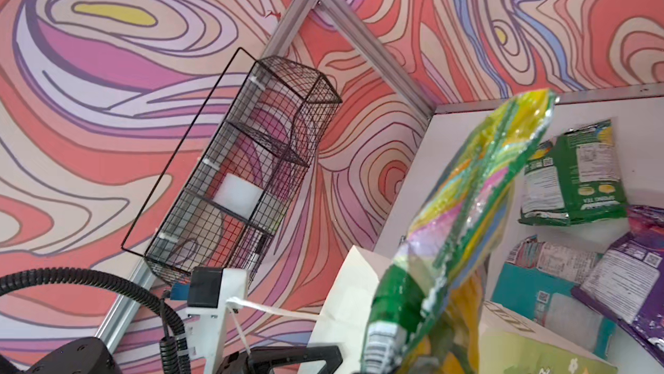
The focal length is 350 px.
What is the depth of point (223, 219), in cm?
62.4
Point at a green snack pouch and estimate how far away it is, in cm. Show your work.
Location: (572, 171)
Opposite edges: (558, 136), (575, 223)
Span in pixels = sqrt((575 - 558)^2 + (223 - 136)^2) = 89 px
Real span ≈ 13.1 cm
Depth = focal length * real span / span in pixels = 350 * 13.1 / 89 = 51.5 cm
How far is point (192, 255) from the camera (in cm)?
59.9
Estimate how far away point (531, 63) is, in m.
0.624
